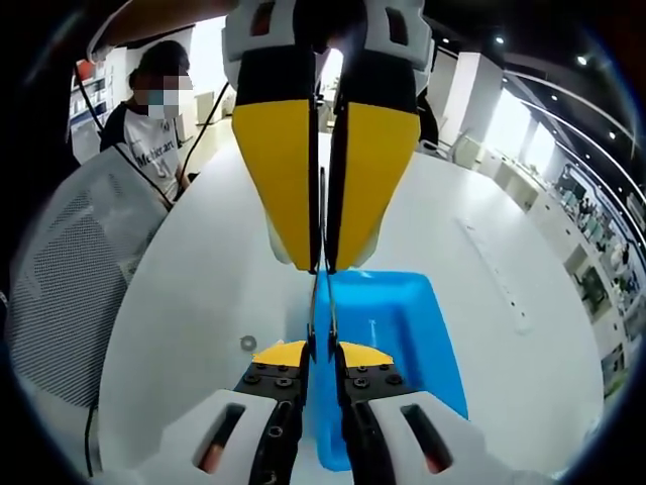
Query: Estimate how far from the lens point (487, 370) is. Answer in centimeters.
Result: 17.8 cm
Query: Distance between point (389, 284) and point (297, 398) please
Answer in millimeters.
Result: 166 mm
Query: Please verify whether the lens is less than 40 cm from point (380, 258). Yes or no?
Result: Yes
